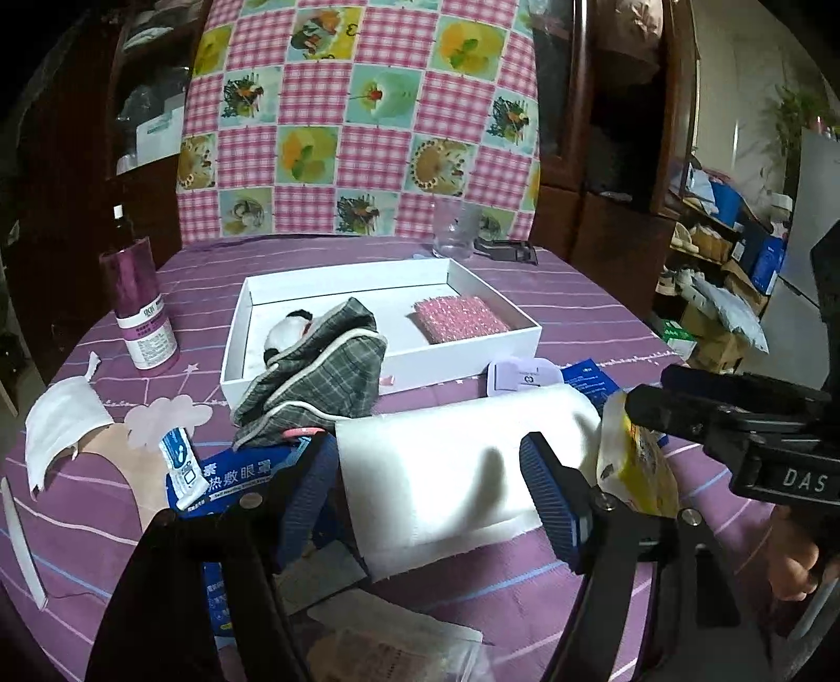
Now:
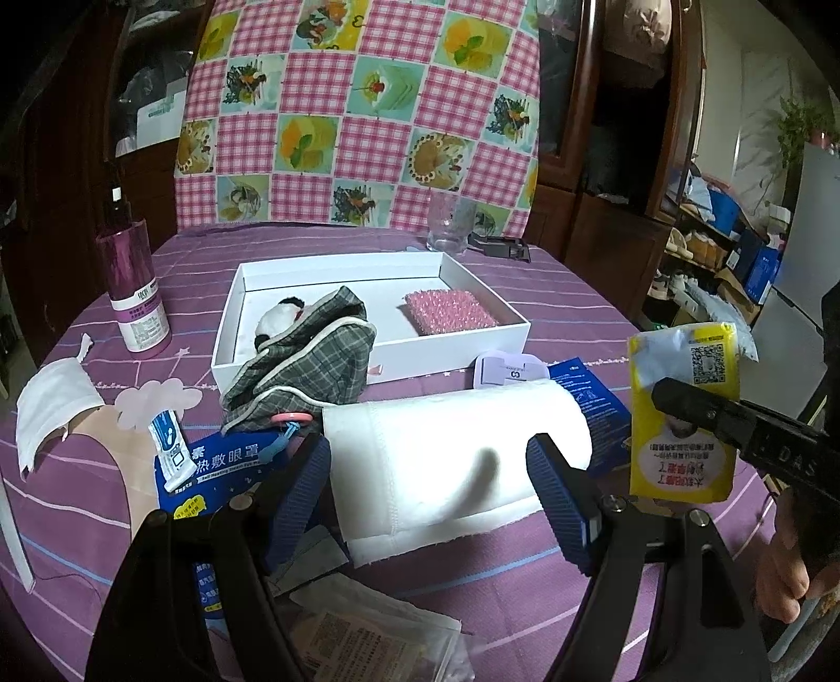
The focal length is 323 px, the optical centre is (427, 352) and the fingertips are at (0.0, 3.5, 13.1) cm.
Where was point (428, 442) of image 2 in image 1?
[445, 450]
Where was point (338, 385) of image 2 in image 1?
[350, 398]
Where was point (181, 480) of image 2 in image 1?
[194, 498]
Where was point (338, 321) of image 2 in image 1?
[348, 333]
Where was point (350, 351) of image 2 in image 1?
[362, 363]
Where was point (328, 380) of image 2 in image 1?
[339, 393]
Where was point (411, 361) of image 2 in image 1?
[423, 370]
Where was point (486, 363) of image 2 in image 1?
[499, 369]
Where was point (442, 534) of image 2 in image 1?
[461, 545]
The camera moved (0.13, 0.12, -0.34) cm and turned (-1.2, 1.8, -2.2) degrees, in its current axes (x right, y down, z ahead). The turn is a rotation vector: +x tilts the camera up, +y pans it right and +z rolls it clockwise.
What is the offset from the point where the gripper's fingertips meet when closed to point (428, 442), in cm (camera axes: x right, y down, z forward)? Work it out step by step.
Match in image 1: (445, 450)
Lens distortion: small
With the camera's turn undone = (445, 450) rotated by (1.2, -1.8, 2.2) degrees = (431, 443)
Parallax in x = 431 − 428 = 3 px, too small to triangulate
Depth by eye ≈ 14.1 cm
Right of the camera = (x − centre x) × depth ÷ focal length = (428 − 427) × 14.1 ÷ 323 = 0.0 cm
Down from the camera = (y − centre y) × depth ÷ focal length = (442 − 352) × 14.1 ÷ 323 = 3.9 cm
Offset = (right, down, depth) − fingertips = (0.0, 3.9, 14.1) − (0.0, 3.5, 13.1) = (0.0, 0.4, 1.0) cm
Between the fingers? maybe
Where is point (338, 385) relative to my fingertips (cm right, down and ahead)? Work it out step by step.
Match in image 1: (350, 398)
Lens distortion: small
With the camera's turn undone = (350, 398) rotated by (1.2, -1.8, 2.2) degrees = (338, 388)
Parallax in y = 388 − 385 = 3 px, too small to triangulate
Depth by eye ≈ 16.6 cm
Right of the camera = (x − centre x) × depth ÷ focal length = (338 − 427) × 16.6 ÷ 323 = -4.6 cm
Down from the camera = (y − centre y) × depth ÷ focal length = (385 − 352) × 16.6 ÷ 323 = 1.7 cm
Offset = (right, down, depth) − fingertips = (-4.6, 1.7, 16.6) − (0.0, 3.5, 13.1) = (-4.6, -1.8, 3.5) cm
Between the fingers? no
